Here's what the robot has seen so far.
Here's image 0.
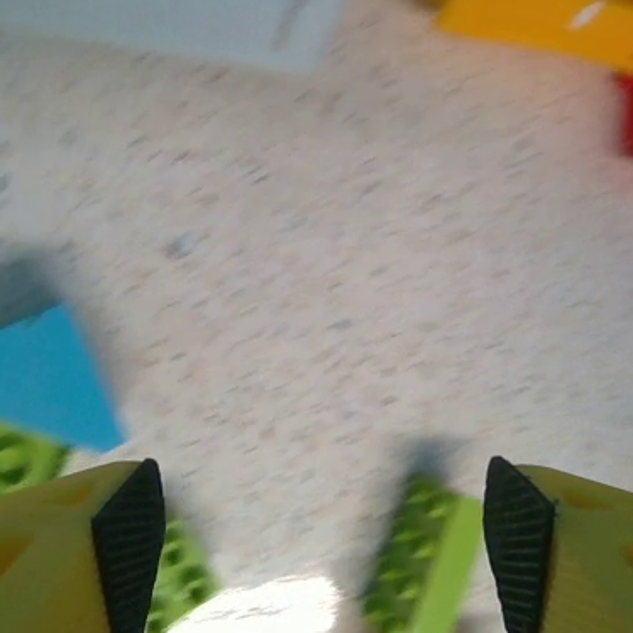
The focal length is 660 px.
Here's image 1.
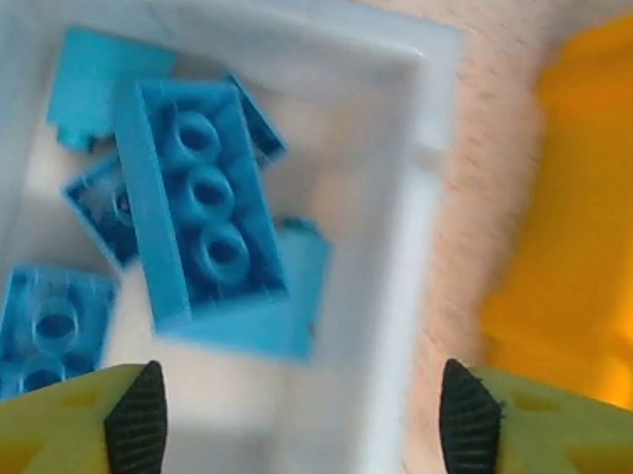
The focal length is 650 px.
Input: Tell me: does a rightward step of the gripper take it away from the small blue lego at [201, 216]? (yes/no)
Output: Yes
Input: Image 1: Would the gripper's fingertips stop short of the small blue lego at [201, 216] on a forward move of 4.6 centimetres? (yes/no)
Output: Yes
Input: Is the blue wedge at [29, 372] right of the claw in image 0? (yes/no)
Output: No
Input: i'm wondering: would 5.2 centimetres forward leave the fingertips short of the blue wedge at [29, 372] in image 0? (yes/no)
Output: Yes
